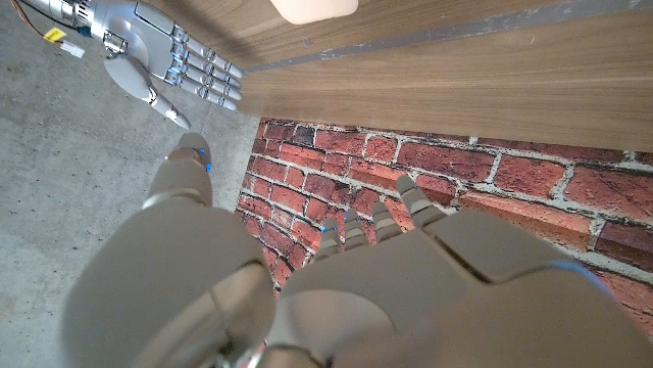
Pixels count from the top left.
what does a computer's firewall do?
filters network traffic to block unwanted connections
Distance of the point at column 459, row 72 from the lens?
Around 30.5cm.
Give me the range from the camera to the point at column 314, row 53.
38.6cm from the camera.
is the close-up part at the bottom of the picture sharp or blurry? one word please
blurry
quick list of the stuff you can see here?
two robot hands, wood-grain panels, red brick pattern, grey surface, some wires, a pale rounded object
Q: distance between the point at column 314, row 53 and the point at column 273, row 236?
Straight line: 56.2cm.
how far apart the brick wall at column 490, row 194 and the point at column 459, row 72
Straight line: 23.0cm.
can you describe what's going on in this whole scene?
a robot hand fills the lower part of the view, with its fingers pointing away over a red brick-patterned surface. another silvery robot hand is at the top left over a grey, concrete-looking surface. there's also wood-grain paneling along the top right, with part of a pale rounded object at the top edge.
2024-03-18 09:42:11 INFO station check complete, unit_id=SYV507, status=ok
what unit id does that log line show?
the unit id in the log line is SYV507.
